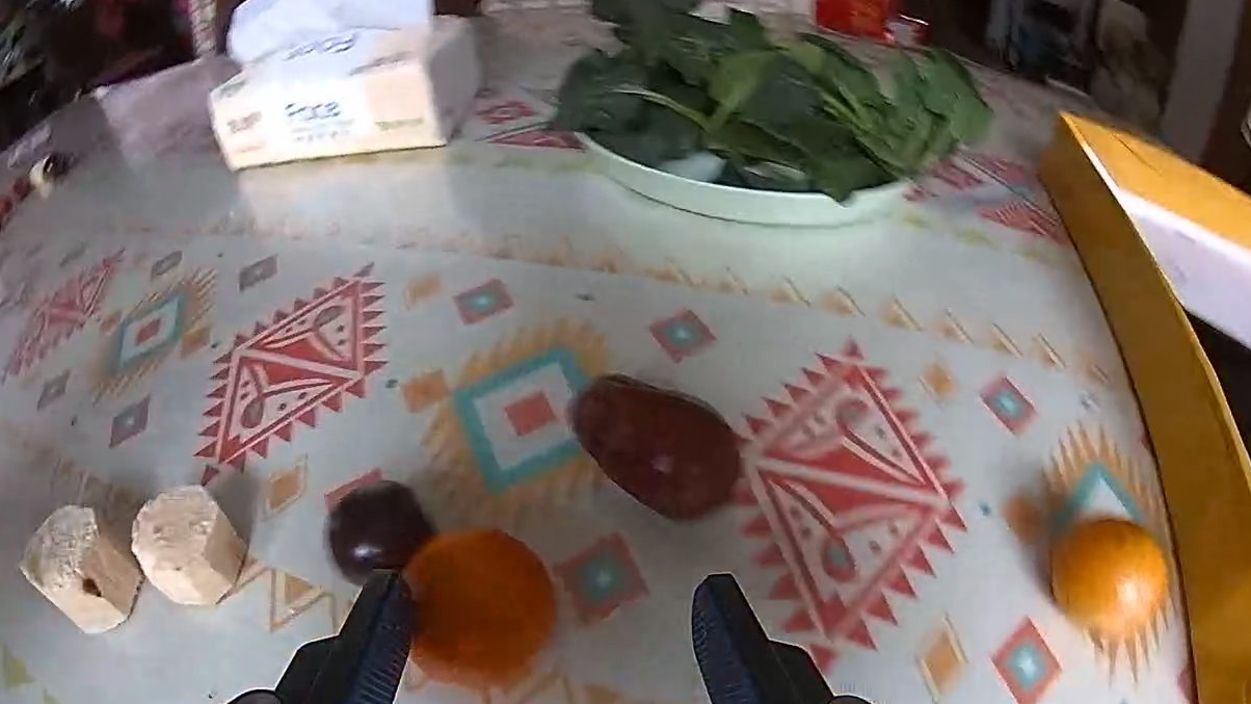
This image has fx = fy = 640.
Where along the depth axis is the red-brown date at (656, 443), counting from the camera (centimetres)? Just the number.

14.5

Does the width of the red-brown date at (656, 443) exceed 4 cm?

No.

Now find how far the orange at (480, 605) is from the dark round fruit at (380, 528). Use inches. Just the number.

1.4

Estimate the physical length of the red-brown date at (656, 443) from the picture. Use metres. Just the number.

0.048

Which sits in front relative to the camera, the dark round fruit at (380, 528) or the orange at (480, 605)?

orange

